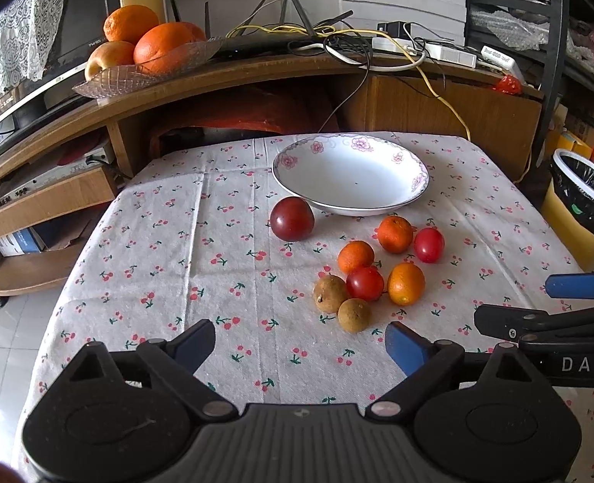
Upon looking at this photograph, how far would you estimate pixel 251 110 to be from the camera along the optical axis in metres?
0.446

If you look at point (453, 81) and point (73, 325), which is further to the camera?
point (453, 81)

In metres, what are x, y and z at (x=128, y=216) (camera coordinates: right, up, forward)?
(-0.213, 0.034, 0.317)

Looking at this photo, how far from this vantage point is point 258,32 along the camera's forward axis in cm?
50.4

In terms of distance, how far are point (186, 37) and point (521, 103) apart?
0.628 metres

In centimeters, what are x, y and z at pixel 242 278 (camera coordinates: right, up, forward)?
(-4.7, -3.2, 24.0)

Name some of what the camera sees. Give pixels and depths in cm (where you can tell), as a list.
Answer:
- dark red plum (292, 218): 25.6 cm
- black liner (579, 206)
- empty white floral bowl (376, 211): 26.8 cm
- cherry-print tablecloth (165, 259): 26.1 cm

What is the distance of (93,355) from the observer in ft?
0.228

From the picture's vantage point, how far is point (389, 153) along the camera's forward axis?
362 mm

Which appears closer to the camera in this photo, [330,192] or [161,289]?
[161,289]

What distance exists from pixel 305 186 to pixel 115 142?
0.988ft

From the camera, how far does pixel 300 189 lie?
326 millimetres

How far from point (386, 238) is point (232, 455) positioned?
232 mm

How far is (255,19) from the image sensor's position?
0.548 meters

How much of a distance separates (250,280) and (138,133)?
13.57 inches

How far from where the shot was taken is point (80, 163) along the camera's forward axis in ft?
1.138

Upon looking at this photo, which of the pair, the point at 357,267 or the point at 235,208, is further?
the point at 235,208

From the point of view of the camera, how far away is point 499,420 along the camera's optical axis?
43 millimetres
